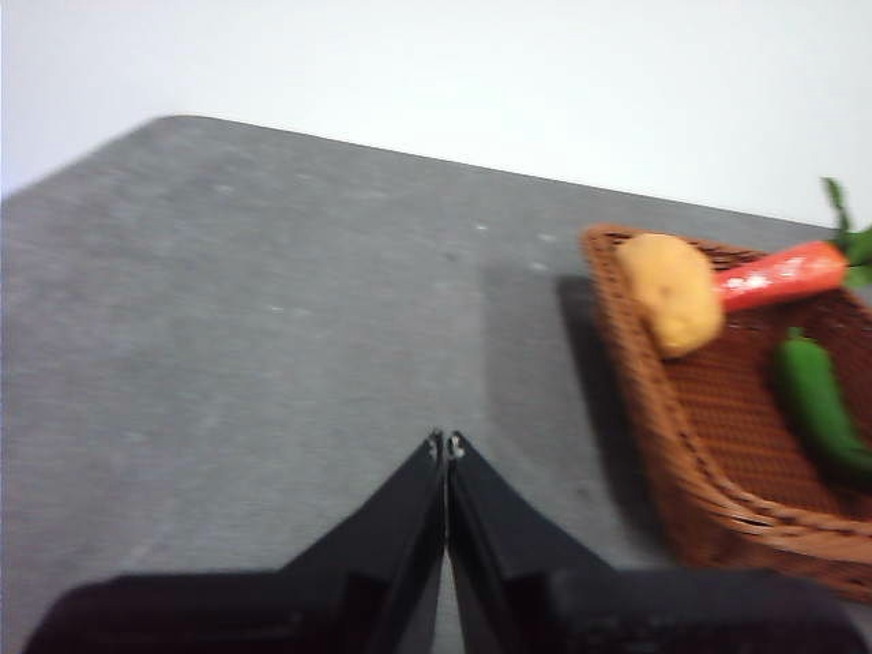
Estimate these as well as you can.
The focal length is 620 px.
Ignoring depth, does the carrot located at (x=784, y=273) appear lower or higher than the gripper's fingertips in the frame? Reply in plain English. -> In the frame, the carrot located at (x=784, y=273) appears higher than the gripper's fingertips.
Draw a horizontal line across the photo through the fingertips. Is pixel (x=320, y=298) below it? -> No.
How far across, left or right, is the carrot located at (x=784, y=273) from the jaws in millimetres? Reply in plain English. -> To line the gripper up with the carrot located at (x=784, y=273), it needs to move 231 mm to the right.
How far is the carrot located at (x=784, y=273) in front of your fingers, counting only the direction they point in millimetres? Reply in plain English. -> Counting only the direction the gripper points, the carrot located at (x=784, y=273) is ahead of the jaw tips by 297 mm.
